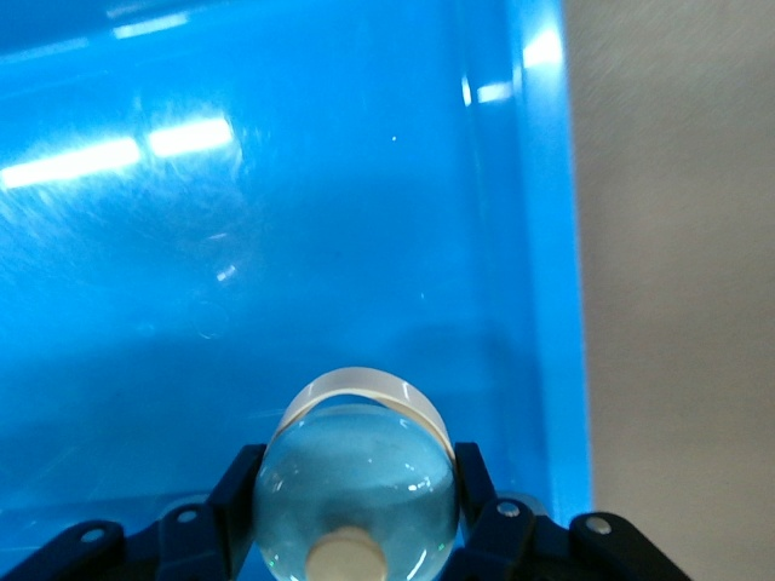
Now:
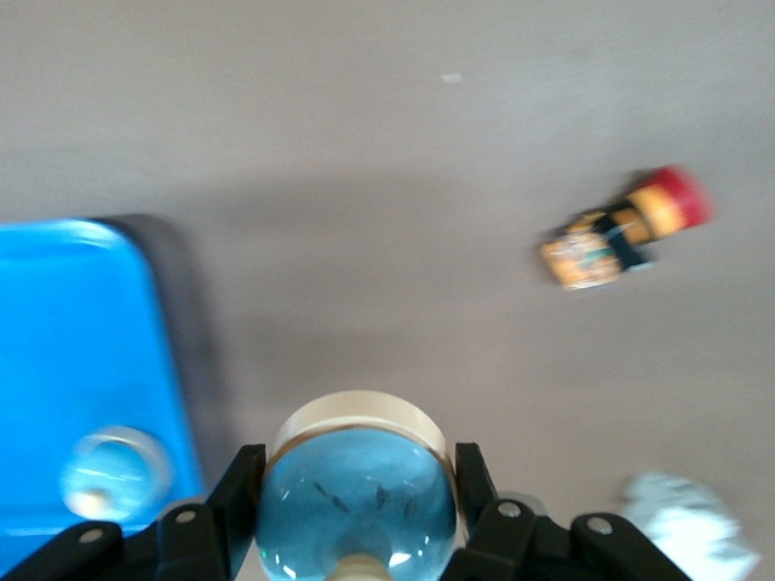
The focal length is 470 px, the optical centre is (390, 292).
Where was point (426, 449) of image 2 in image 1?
moved
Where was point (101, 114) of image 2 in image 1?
out of view
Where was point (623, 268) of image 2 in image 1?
out of view
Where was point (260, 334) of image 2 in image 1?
[698, 122]
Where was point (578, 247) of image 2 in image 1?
out of view
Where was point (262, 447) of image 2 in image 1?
on the gripper
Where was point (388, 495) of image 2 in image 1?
moved
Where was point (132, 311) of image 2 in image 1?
[444, 94]
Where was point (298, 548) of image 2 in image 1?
moved
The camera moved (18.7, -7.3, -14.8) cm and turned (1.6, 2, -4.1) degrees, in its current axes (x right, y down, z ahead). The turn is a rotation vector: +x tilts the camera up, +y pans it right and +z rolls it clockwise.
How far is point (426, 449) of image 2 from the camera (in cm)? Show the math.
In image 1: it moved, so can't triangulate
Depth: about 13.4 cm
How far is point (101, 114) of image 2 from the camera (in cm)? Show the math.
In image 1: out of view, so can't triangulate
Depth: about 27.7 cm
